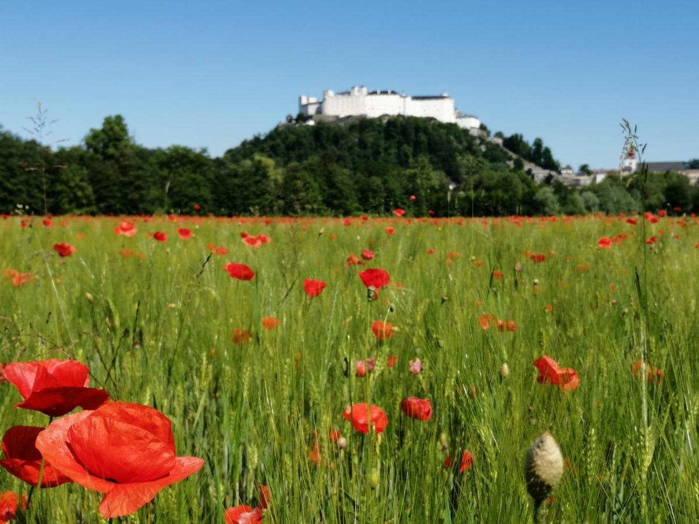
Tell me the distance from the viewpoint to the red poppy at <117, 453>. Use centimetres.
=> 36.8 centimetres
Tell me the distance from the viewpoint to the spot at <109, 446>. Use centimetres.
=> 36.9 centimetres
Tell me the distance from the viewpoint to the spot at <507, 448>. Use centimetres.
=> 51.8 centimetres
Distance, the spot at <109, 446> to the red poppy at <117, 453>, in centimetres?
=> 0.5 centimetres
